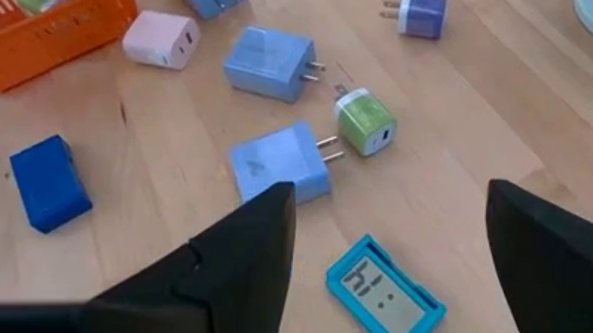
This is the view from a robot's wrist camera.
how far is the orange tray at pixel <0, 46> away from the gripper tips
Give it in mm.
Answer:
372
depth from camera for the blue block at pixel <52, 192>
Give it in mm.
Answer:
315
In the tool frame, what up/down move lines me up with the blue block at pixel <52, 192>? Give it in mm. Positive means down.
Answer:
100
